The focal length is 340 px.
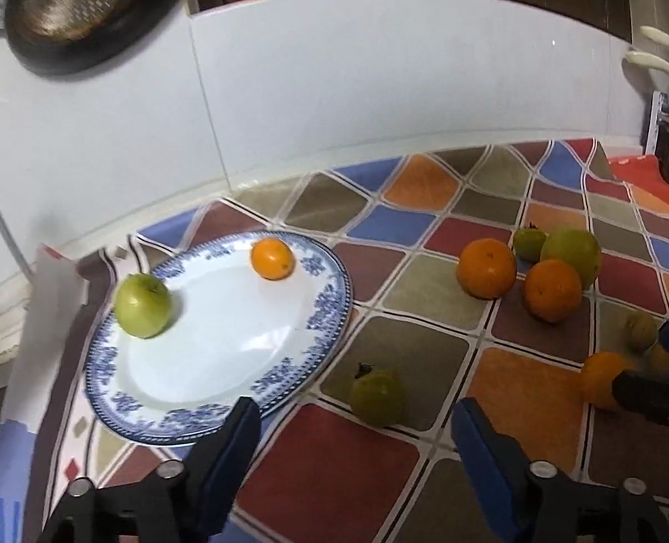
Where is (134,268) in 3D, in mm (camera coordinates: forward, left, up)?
(331, 220, 10)

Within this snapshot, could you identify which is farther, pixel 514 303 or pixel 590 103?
pixel 590 103

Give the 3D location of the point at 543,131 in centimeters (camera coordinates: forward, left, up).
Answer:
(39.2, -28.9, 21.1)

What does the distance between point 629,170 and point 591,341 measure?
1.456 ft

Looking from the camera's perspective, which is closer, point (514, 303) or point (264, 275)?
point (514, 303)

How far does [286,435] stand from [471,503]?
0.097 metres

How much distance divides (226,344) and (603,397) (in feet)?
0.756

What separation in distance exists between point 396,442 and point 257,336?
0.378ft

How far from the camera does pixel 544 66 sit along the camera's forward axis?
0.336 metres

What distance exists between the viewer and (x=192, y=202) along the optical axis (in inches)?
13.55

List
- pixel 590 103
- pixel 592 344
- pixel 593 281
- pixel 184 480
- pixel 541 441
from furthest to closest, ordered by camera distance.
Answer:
pixel 590 103 → pixel 593 281 → pixel 592 344 → pixel 541 441 → pixel 184 480

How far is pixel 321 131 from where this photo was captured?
346 mm

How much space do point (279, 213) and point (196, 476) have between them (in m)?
0.301

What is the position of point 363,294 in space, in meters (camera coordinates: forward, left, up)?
(0.241, -0.020, -0.016)

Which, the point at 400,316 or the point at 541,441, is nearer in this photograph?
the point at 541,441

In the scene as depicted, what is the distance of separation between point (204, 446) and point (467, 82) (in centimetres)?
42.6

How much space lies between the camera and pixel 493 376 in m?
0.166

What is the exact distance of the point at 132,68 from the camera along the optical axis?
25.4cm

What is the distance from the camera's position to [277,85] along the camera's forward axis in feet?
1.009

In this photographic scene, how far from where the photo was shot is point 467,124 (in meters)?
0.372

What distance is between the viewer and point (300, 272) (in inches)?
10.44

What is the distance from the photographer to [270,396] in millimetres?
168

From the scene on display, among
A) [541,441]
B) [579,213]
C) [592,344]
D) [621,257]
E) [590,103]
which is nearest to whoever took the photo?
[541,441]
